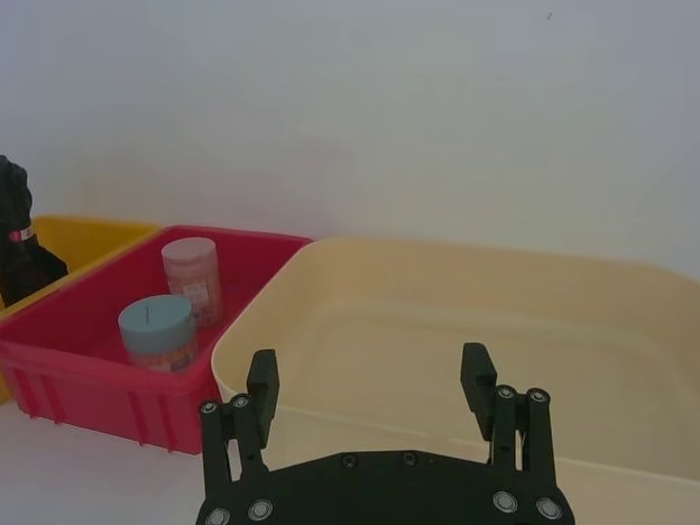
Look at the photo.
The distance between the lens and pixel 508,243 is 17.0 in.
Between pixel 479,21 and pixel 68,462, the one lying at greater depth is pixel 479,21.
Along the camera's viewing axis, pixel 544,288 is 16.8 in out.
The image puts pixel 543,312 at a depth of 17.1 in.
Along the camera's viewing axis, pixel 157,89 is 17.9 in out.
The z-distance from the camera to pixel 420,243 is 17.5 in.
